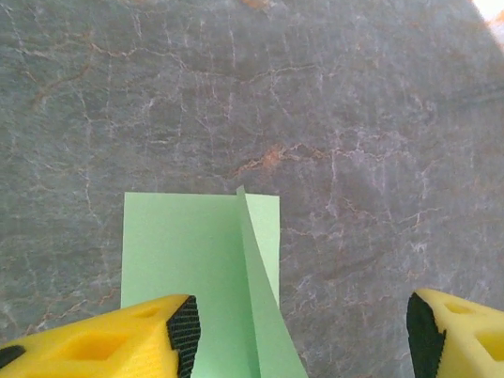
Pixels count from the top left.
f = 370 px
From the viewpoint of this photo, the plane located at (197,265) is 19.0 centimeters away.
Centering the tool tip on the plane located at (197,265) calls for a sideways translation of 5.3 centimeters left.
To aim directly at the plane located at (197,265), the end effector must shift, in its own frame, down.
